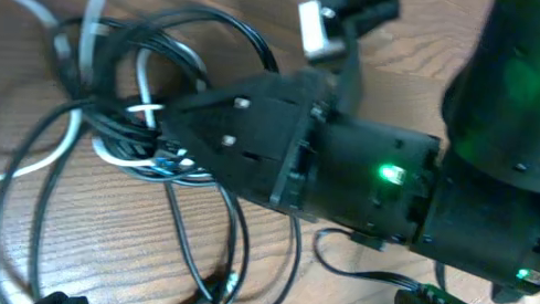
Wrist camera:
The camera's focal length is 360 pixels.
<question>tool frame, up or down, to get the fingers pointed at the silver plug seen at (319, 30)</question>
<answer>Move the gripper up.</answer>
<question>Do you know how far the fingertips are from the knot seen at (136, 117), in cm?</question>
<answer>My estimate: 14.9 centimeters.</answer>
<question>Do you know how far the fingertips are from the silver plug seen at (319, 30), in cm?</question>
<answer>My estimate: 16.6 centimeters.</answer>
